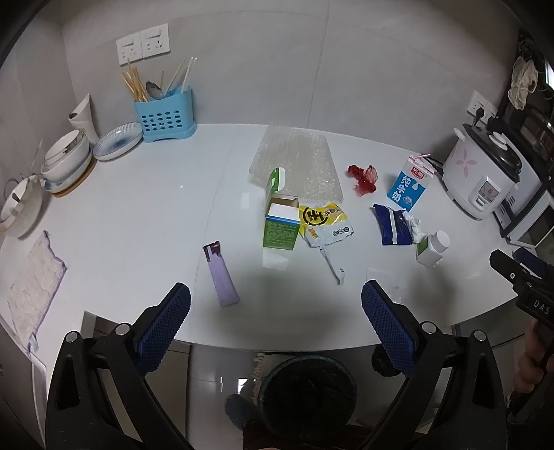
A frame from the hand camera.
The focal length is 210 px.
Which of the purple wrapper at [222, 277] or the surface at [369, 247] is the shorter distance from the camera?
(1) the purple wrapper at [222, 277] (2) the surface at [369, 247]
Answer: 1
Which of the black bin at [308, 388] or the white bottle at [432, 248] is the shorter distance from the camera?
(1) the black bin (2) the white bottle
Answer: 2
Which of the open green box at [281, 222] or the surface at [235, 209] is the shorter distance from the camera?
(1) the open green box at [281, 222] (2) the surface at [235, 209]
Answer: 1
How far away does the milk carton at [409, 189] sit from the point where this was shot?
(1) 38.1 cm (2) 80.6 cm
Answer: 1
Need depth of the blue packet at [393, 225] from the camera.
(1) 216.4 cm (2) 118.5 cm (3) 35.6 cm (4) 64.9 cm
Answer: 3
